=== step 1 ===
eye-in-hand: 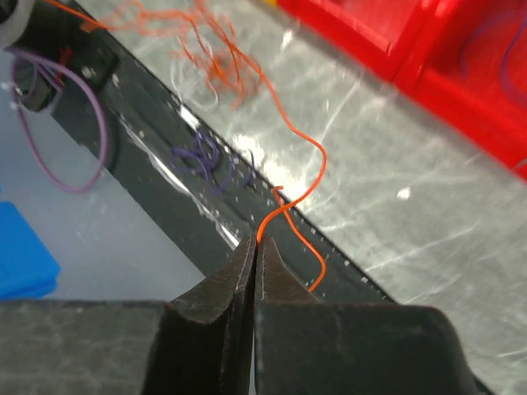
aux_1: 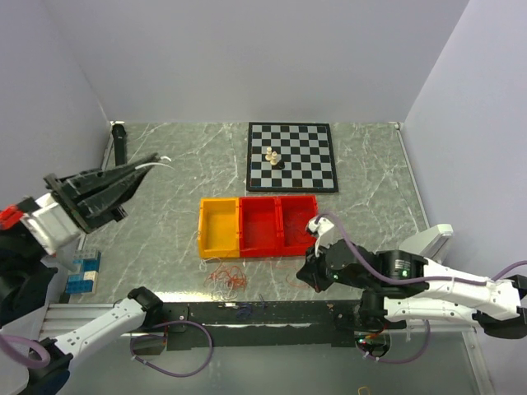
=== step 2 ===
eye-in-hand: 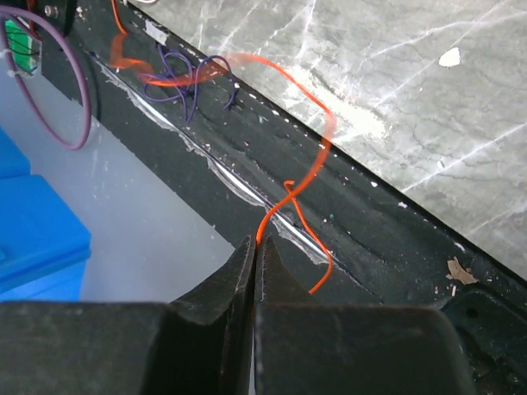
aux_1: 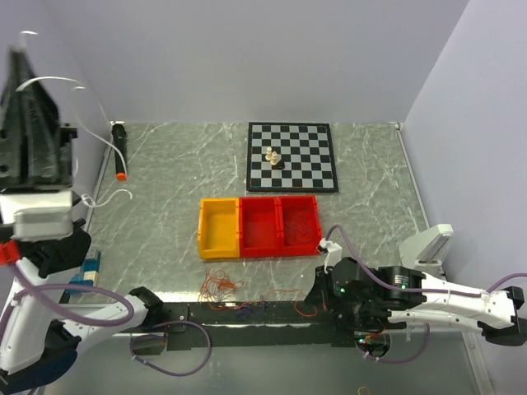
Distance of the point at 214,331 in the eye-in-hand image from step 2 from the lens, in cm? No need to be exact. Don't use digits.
four centimetres
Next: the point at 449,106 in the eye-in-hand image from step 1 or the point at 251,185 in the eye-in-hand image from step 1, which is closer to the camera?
the point at 449,106 in the eye-in-hand image from step 1
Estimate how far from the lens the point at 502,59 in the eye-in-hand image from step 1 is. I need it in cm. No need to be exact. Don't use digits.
twenty-five centimetres
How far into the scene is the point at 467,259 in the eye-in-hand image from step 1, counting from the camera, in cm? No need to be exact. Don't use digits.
twenty-seven centimetres
